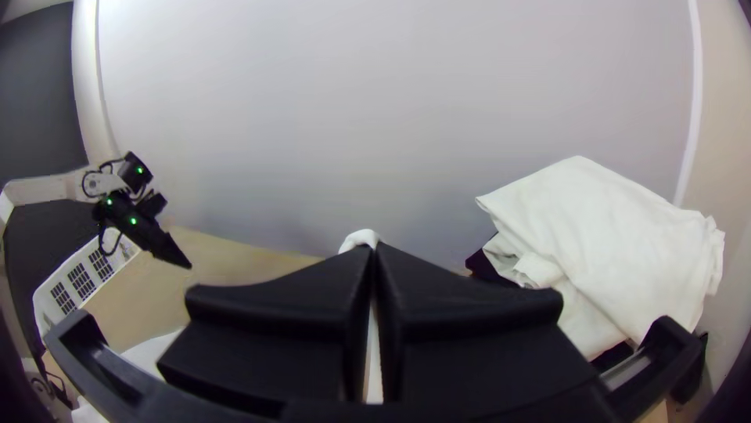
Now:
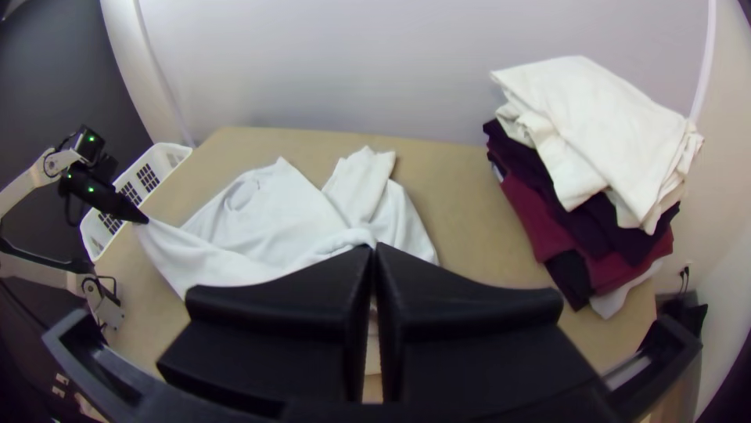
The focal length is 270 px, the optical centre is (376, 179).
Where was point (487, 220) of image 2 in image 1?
hidden
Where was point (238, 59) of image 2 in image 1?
[186, 155]
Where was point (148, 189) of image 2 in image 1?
[101, 276]
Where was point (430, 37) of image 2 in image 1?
[398, 145]
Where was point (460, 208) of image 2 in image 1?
hidden
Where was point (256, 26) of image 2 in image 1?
[203, 120]
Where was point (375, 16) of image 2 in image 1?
[333, 118]
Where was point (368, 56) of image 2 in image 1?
[324, 166]
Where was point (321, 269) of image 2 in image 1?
on the gripper
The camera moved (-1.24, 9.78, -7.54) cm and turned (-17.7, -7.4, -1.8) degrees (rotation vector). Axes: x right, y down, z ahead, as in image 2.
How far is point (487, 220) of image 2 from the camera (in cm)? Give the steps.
Same point in image 1: hidden, so can't triangulate
Depth ≈ 40.2 cm
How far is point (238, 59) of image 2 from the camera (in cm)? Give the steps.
Same point in image 1: (186, 155)
Lens distortion: too large to triangulate
Depth ≈ 69.5 cm
